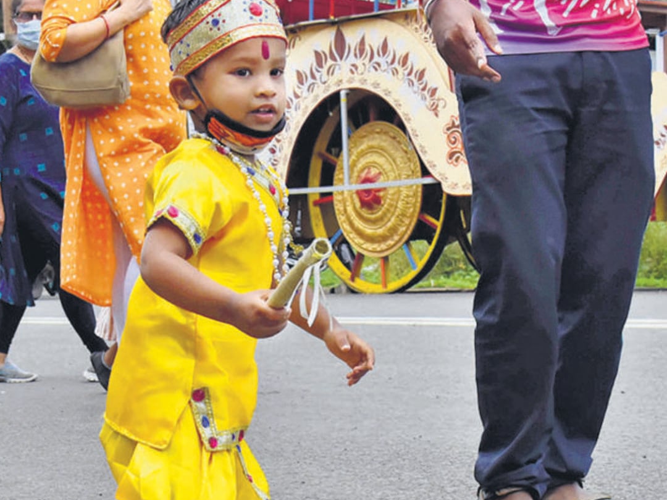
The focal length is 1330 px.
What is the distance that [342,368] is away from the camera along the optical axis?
6290mm

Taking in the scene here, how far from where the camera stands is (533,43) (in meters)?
2.92

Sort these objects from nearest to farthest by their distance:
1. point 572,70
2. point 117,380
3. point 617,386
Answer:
1. point 117,380
2. point 572,70
3. point 617,386

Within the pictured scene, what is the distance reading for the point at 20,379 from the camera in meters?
6.20

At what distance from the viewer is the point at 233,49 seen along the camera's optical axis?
2.41 m

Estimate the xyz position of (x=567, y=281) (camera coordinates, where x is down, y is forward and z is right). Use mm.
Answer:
(70, 3017, 529)

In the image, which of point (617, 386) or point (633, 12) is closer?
point (633, 12)

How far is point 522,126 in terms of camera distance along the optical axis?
2864 millimetres

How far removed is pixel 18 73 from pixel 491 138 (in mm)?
3311

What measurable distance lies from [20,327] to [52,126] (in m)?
3.58

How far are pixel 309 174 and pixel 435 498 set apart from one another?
9749 mm

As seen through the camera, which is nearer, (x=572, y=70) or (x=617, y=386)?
(x=572, y=70)

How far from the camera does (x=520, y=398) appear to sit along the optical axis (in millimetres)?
2833

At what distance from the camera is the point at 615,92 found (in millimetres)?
2937

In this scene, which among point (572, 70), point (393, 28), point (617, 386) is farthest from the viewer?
point (393, 28)

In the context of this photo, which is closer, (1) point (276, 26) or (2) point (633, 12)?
(1) point (276, 26)

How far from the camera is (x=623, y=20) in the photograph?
3013mm

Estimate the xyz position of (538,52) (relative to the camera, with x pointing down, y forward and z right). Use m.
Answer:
(-0.43, 2.91, 0.45)

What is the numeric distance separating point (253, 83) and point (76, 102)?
1.93 metres

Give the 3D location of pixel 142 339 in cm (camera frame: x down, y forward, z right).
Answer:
(16, 241, -35)

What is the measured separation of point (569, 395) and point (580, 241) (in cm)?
35

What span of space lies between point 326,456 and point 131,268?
88 cm

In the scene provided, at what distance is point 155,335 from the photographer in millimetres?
2393
